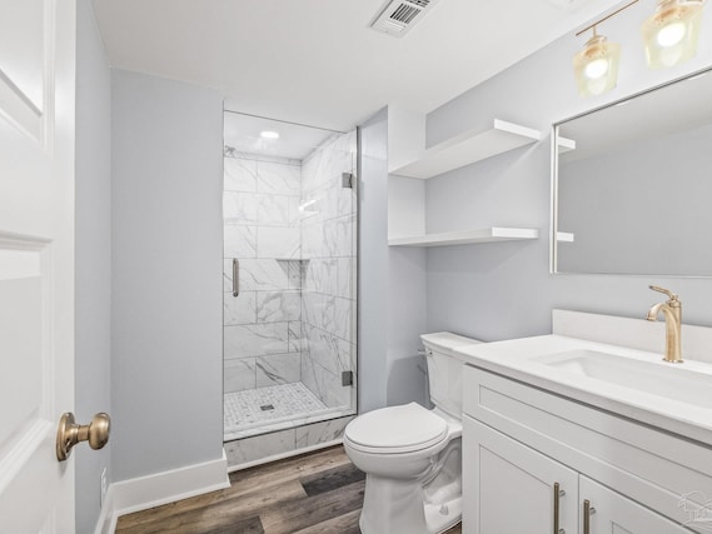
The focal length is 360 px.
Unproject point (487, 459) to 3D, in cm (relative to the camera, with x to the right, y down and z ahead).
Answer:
(46, 68, 130)

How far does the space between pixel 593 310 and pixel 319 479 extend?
1.68m

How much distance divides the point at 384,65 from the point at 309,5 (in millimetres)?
547

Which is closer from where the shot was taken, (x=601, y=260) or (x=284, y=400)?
(x=601, y=260)

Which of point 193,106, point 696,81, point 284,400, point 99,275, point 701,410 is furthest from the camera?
point 284,400

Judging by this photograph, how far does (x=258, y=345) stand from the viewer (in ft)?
10.6

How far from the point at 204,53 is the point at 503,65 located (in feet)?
4.93

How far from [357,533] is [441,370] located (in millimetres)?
867

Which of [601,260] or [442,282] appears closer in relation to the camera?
[601,260]

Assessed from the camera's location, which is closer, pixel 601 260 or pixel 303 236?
pixel 601 260

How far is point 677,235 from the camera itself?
130cm

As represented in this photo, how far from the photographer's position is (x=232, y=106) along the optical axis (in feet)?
7.61

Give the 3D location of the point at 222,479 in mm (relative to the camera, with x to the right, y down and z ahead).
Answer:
(-755, 1197, 2027)

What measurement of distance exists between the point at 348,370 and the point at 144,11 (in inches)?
92.4

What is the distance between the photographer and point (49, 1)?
1.69 feet

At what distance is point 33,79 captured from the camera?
0.46 meters

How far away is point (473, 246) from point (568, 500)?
4.42ft

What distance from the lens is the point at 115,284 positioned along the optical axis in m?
1.83

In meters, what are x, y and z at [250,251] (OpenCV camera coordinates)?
(-0.93, -0.13, 3.19)

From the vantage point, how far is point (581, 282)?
158 centimetres

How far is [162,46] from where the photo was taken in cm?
169

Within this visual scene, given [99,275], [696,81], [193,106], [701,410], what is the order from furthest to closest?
[193,106]
[99,275]
[696,81]
[701,410]

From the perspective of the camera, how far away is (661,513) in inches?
33.1
